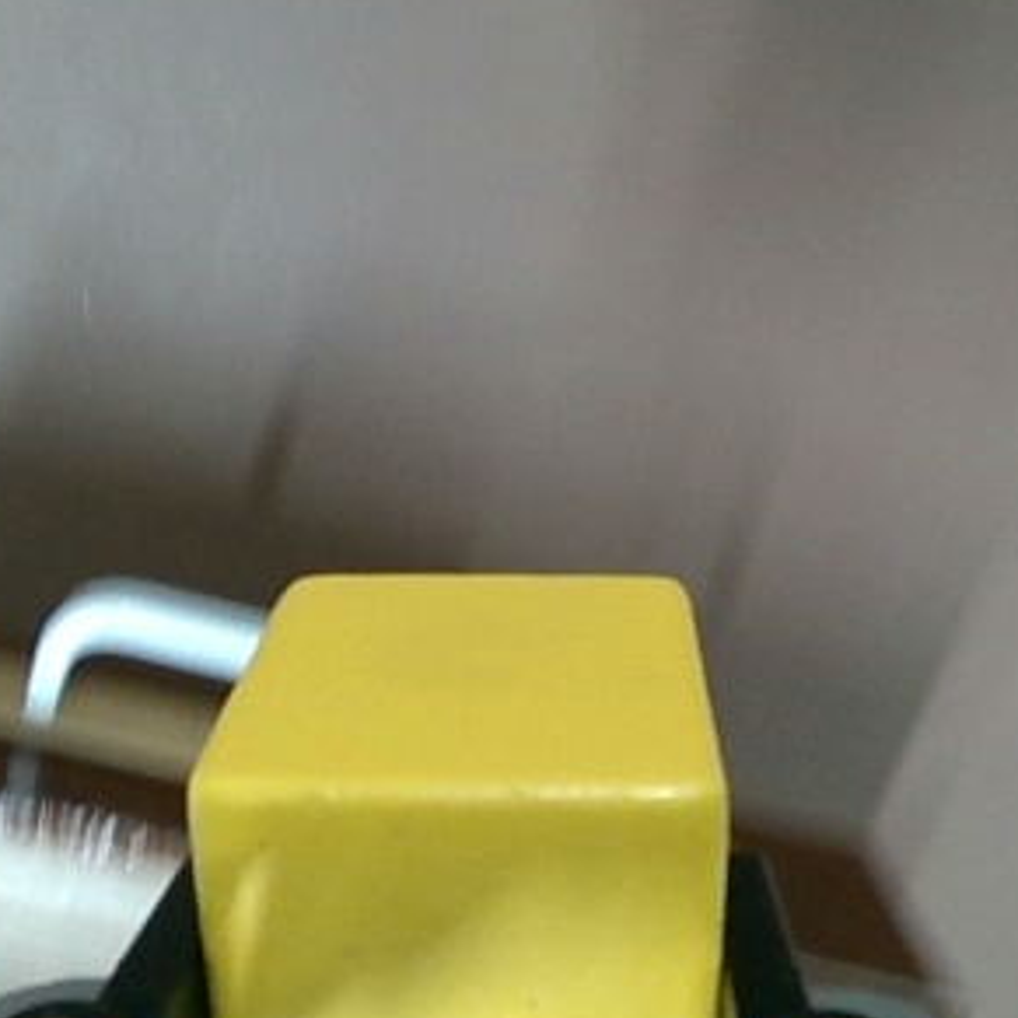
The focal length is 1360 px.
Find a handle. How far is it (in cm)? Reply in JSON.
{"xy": [141, 631], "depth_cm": 32.3}
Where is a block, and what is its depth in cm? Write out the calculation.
Location: (463, 876)
Endpoints: (197, 893), (725, 893)
Size in pixels = 725 − 197 = 528 px
True size ≈ 5.5 cm
Depth = focal length × true size / size in pixels = 1360 × 5.5 / 528 = 14.2 cm
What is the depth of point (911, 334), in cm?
47.9
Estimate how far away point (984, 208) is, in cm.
46.6
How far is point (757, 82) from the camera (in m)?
0.446
